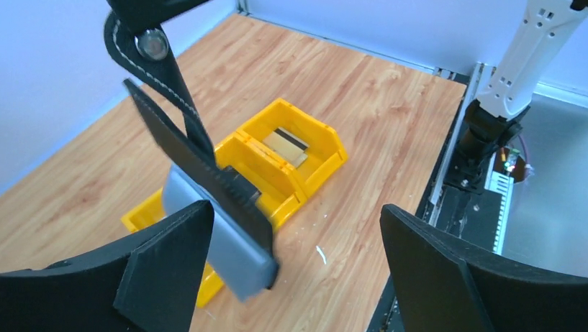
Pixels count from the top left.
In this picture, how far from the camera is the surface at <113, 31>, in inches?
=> Around 3.5 inches.
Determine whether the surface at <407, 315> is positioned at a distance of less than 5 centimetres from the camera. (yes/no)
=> No.
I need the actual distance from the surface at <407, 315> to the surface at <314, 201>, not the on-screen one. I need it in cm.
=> Around 46.3 centimetres.
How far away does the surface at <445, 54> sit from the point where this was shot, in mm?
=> Around 826 millimetres.
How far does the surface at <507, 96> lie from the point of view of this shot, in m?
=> Around 0.465 metres.
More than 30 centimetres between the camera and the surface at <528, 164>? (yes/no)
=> Yes.
